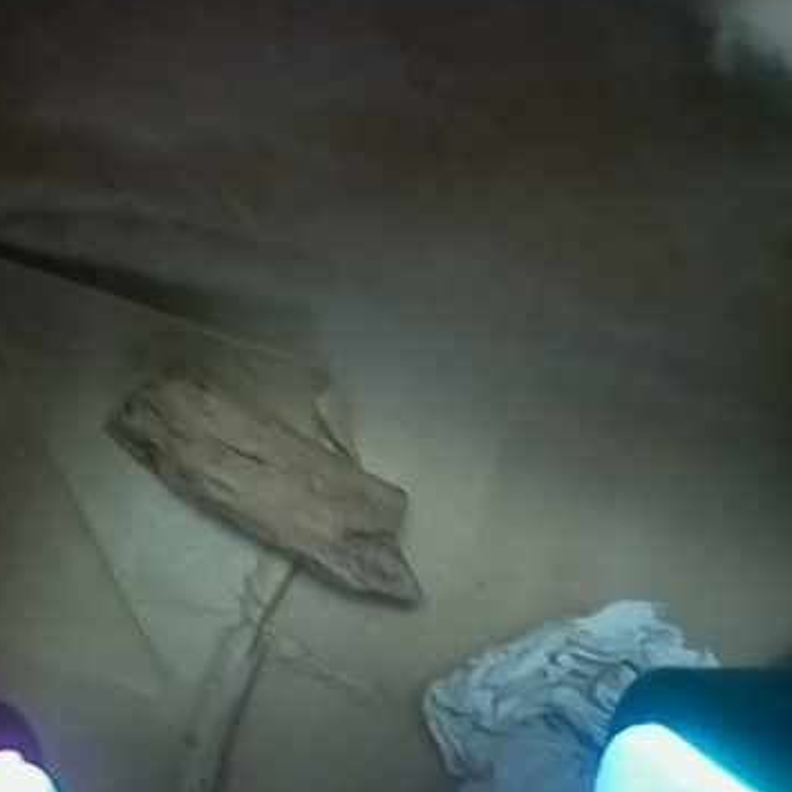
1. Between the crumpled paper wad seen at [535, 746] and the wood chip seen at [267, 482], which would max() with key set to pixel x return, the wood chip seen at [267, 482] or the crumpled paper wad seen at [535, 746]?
the crumpled paper wad
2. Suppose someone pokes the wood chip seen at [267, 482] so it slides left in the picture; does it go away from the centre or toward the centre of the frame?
away from the centre
